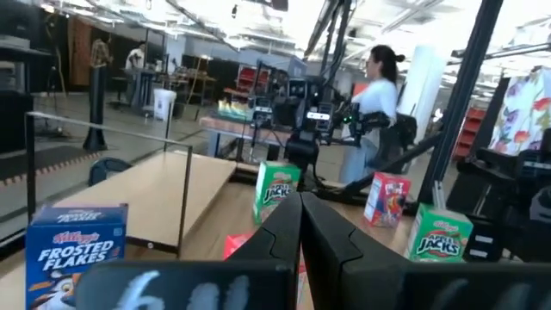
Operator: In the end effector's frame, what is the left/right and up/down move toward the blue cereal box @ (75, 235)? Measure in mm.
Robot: The in-plane displacement from the gripper axis to the blue cereal box @ (75, 235) amounts to 185 mm left and 89 mm down.
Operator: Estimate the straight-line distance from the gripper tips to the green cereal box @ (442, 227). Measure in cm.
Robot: Looks like 43.0 cm.
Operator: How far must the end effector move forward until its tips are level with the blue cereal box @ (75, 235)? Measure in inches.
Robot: 4.1 in ahead.
